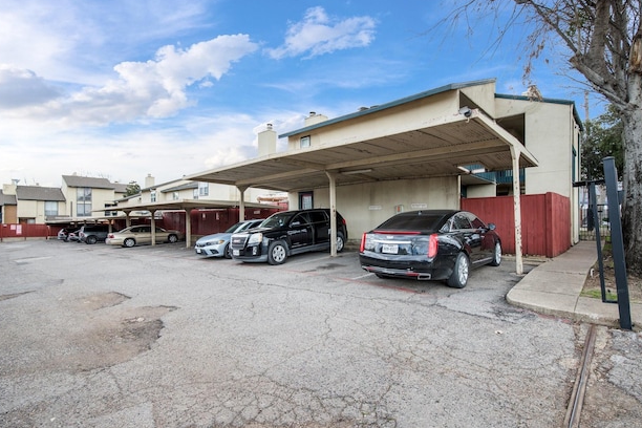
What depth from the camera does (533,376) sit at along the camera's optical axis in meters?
3.20

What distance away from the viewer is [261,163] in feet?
37.6

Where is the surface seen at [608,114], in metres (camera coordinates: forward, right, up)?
(21.00, 18.07, 6.23)

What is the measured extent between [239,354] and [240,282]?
4.30 m

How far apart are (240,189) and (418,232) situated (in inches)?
452

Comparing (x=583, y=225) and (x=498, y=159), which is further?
(x=583, y=225)

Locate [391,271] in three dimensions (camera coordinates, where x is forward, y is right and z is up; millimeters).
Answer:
(6418, 1365, -1101)

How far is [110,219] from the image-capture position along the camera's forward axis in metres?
31.2

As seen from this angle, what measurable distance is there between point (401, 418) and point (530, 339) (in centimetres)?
249

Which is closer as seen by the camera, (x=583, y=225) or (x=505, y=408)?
(x=505, y=408)

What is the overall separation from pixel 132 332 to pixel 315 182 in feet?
38.4

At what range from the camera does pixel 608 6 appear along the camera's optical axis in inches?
277

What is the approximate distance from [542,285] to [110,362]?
7.13 metres

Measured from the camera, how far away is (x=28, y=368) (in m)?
3.57

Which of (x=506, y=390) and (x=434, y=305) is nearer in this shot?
(x=506, y=390)

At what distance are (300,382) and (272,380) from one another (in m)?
0.28

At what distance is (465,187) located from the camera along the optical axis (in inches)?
750

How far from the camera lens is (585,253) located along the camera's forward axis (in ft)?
36.7

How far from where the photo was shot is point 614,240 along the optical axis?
433 centimetres

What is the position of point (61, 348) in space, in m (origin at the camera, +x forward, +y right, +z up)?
(4.11, -3.23, -1.67)

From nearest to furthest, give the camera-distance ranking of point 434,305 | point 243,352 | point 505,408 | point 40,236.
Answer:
point 505,408, point 243,352, point 434,305, point 40,236

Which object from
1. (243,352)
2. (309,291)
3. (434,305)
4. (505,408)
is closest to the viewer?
(505,408)

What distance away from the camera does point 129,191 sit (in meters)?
59.4
